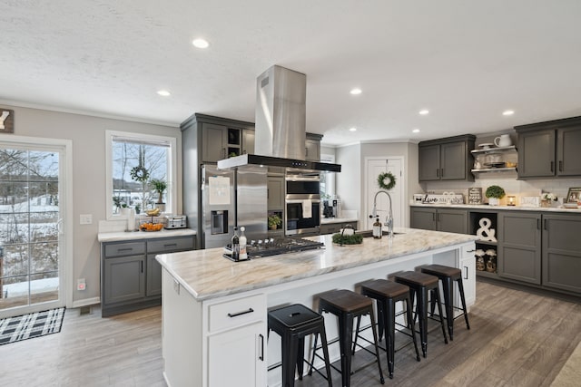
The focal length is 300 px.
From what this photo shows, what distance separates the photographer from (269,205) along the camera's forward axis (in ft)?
14.7

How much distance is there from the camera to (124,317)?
3418 mm

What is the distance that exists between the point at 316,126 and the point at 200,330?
12.0 ft

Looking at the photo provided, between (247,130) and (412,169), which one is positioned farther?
(412,169)

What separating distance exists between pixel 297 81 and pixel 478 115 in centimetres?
283

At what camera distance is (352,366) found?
2.39 m

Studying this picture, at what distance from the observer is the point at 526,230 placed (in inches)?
168

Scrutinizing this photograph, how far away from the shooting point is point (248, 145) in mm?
4355

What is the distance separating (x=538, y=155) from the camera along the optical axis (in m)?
4.32

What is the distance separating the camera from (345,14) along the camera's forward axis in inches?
68.6

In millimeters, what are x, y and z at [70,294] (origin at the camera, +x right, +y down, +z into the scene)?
(-2714, 1242, 3664)

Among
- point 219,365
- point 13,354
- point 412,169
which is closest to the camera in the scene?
point 219,365

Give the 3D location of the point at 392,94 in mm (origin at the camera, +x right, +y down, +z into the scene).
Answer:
(1087, -1053, 3164)

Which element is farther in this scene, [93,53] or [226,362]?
[93,53]

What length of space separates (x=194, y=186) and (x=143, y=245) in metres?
0.95

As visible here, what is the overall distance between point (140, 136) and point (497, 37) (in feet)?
13.4

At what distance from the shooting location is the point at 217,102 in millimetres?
3416

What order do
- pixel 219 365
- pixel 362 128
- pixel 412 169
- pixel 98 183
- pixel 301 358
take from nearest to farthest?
1. pixel 219 365
2. pixel 301 358
3. pixel 98 183
4. pixel 362 128
5. pixel 412 169

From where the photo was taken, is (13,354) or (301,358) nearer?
(301,358)

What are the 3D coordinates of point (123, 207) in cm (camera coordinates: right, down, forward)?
(-226, 18, 402)

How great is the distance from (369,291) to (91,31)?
272 centimetres

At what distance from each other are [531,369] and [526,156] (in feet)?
10.7

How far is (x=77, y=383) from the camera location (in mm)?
2217
